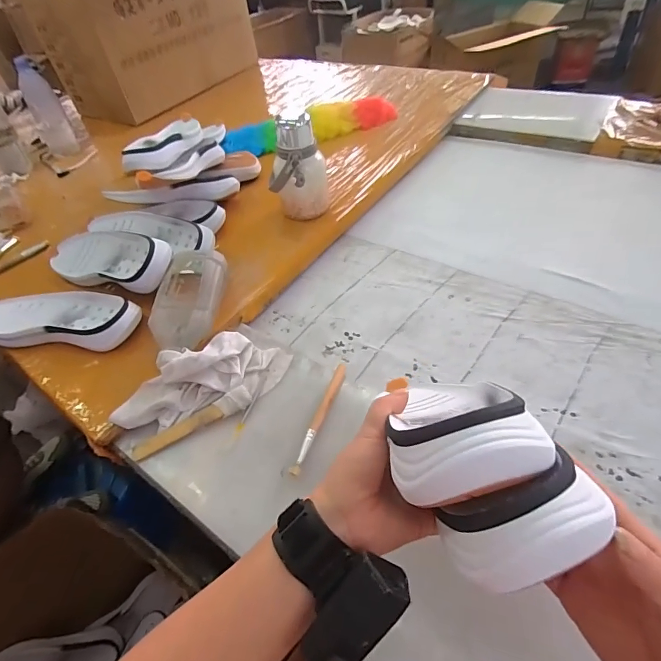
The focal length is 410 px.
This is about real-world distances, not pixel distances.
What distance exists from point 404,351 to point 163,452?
370 millimetres

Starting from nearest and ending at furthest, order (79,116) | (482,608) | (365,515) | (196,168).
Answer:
(365,515) < (482,608) < (196,168) < (79,116)

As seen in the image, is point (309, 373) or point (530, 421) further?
point (309, 373)

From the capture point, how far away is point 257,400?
56.2cm

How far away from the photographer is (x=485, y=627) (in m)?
0.43

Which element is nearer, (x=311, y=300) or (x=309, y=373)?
(x=309, y=373)

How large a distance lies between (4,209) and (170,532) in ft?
2.88

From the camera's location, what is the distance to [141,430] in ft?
1.81

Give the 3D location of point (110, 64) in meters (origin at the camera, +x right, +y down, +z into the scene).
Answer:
(-0.681, -0.821, 1.276)

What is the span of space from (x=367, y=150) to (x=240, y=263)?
496mm

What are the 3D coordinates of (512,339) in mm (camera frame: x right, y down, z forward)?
(281, 14, 636)

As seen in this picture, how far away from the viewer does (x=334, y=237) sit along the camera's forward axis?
33.07 inches

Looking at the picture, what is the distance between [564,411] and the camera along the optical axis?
549mm

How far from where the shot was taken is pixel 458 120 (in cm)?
111.3

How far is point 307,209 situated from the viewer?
83.3 centimetres

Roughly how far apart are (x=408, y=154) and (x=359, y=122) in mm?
231

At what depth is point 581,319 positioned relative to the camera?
25.37 inches

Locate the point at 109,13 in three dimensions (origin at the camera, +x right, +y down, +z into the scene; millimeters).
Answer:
(-643, -924, 1202)

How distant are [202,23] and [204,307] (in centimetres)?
134.3

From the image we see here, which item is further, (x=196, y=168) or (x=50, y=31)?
(x=50, y=31)

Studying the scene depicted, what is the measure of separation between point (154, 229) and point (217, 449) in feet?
1.57

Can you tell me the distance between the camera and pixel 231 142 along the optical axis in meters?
1.09

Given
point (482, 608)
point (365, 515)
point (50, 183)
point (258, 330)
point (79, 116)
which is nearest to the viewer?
point (365, 515)
